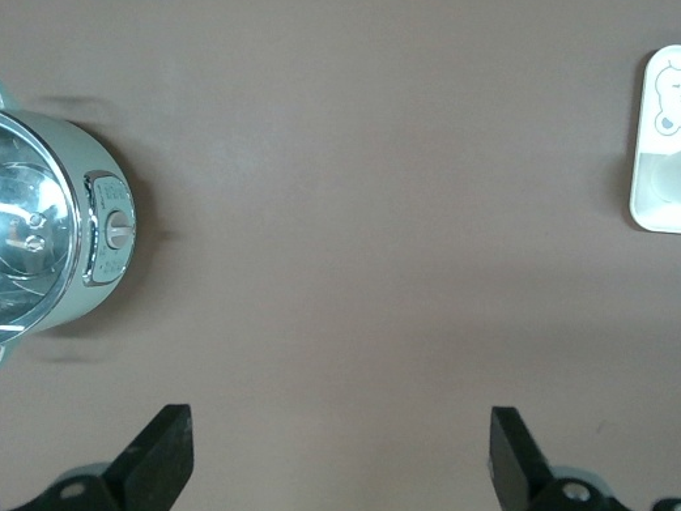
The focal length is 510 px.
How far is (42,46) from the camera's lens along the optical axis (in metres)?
0.616

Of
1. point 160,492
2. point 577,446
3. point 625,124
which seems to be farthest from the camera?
point 577,446

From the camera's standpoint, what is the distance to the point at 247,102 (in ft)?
2.001

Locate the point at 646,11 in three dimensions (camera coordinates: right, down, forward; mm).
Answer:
(366, -293, 572)

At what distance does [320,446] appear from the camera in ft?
2.134

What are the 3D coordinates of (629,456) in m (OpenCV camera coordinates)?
(0.371, 0.259, 0.630)

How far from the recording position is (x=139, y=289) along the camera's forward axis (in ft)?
2.106

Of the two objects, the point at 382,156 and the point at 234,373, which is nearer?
the point at 382,156

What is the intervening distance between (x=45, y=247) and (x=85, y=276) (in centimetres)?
8.6

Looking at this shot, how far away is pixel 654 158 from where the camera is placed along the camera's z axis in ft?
1.920

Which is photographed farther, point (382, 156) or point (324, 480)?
point (324, 480)

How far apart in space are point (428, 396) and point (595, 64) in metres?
0.455

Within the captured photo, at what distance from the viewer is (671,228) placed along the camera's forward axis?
1.925ft

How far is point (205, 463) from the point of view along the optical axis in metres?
0.661

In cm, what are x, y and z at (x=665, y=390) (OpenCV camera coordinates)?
(41.3, 17.1, 61.8)

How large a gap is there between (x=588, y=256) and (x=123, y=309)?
58.0 centimetres

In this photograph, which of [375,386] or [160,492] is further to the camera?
[375,386]

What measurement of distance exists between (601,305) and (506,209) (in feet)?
0.560

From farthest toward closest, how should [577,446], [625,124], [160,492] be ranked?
1. [577,446]
2. [625,124]
3. [160,492]

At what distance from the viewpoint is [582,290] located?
612mm

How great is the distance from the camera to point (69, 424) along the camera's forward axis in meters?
0.665

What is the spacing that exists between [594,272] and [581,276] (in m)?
0.017

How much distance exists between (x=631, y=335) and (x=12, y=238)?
29.05 inches
